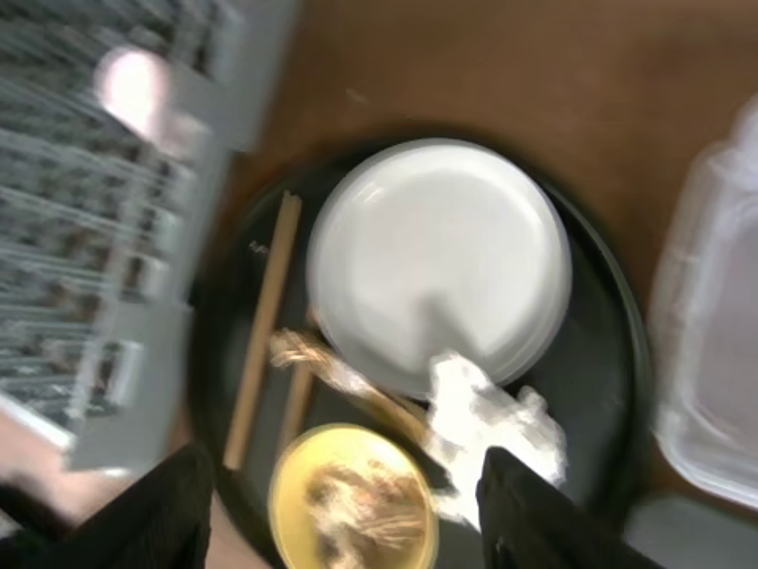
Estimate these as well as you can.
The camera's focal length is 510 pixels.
The straight-line distance between the gripper tips and the yellow bowl @ (337, 443) is 0.295 meters.
The Euclidean distance from the gripper fingertips to the black tray @ (589, 376) is 0.298 meters.
